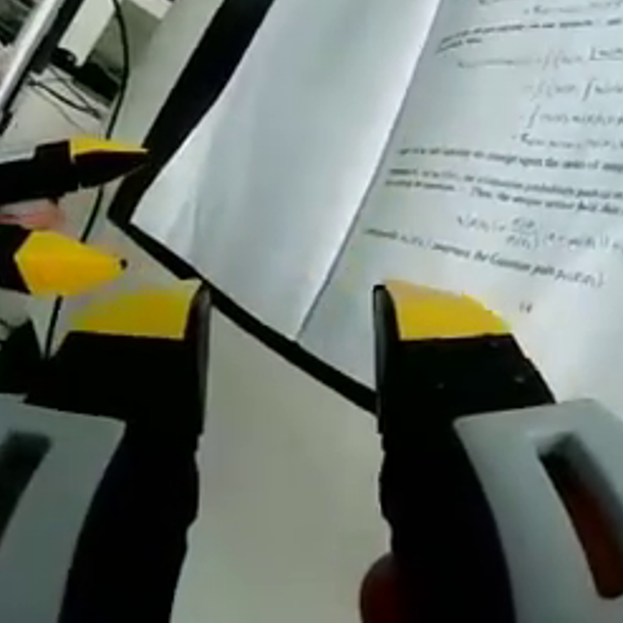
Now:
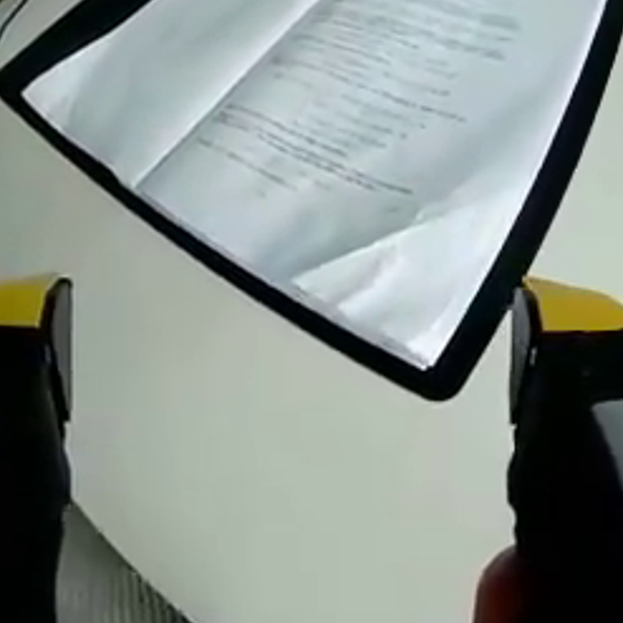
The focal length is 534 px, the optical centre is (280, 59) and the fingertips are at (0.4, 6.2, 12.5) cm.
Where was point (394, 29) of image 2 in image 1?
out of view
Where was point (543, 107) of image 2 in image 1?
out of view
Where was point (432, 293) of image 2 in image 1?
out of view
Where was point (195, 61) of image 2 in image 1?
[340, 80]
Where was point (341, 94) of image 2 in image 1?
[588, 51]
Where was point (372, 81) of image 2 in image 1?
out of view
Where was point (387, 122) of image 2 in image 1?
out of view
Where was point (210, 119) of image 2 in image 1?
[381, 185]
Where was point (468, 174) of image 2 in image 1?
out of view
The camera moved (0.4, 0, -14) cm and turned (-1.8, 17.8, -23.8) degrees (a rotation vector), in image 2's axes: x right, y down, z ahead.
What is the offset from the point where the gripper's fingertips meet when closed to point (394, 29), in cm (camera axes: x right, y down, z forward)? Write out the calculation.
Same point in image 1: out of view, so can't triangulate
Estimated depth ≈ 32.0 cm
Right of the camera ≈ 7.0 cm
Down from the camera ≈ -1.9 cm
From the fingertips = (right, down, depth) − fingertips = (7.0, -1.9, 32.0) − (0.4, 6.2, 12.5) = (6.6, -8.1, 19.5) cm
Between the fingers? no
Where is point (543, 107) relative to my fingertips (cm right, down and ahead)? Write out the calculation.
Same point in image 1: out of view, so can't triangulate
Estimated depth ≈ 24.3 cm
Right of the camera ≈ 13.1 cm
Down from the camera ≈ 2.4 cm
From the fingertips = (right, down, depth) − fingertips = (13.1, 2.4, 24.3) − (0.4, 6.2, 12.5) = (12.7, -3.8, 11.8) cm
Between the fingers? no
